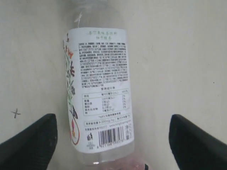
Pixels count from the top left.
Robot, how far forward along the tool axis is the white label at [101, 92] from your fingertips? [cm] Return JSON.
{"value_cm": 3.8}
